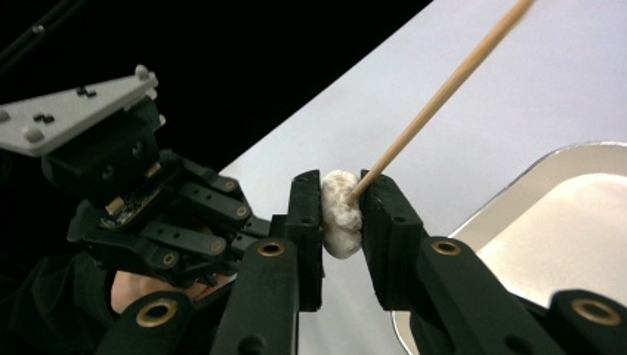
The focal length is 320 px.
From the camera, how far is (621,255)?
141 mm

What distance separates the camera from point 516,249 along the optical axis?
16.8 centimetres

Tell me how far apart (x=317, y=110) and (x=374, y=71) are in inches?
3.57

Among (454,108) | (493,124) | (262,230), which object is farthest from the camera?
(454,108)

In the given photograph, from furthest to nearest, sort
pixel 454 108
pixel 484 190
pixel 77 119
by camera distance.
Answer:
pixel 454 108 > pixel 484 190 > pixel 77 119

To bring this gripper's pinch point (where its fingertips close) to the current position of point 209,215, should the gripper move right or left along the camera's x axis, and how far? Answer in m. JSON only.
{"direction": "left", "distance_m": 0.066}

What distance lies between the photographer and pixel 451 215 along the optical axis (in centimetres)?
20.7

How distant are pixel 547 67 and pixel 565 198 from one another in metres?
0.132

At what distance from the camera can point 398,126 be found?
0.306m

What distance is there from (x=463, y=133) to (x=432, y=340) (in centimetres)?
22.3

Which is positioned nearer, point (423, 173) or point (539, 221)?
point (539, 221)

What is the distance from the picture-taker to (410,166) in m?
0.260

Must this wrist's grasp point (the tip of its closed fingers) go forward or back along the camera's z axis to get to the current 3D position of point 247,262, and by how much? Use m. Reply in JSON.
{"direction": "back", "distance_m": 0.049}

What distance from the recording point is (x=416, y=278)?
7.1 centimetres

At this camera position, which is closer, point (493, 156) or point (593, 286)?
point (593, 286)

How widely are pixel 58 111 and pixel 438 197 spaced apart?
0.716ft

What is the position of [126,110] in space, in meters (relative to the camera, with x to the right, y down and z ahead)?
(-0.092, -0.033, 0.158)

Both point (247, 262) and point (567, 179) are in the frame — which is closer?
point (247, 262)

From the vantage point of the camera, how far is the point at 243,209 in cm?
17.5

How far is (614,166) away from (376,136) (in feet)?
0.591

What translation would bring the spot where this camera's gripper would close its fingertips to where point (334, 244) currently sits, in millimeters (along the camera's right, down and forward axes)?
(-3, 13, -21)

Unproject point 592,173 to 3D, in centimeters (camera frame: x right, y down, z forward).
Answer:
(15.0, -0.2, 17.1)

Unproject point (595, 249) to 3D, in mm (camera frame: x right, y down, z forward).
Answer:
(131, 33, 148)

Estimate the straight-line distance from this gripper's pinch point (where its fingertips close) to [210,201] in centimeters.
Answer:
9.1

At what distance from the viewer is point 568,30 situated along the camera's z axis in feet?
0.862

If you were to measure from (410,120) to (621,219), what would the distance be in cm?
17.7

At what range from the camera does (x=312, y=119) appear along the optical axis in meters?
0.430
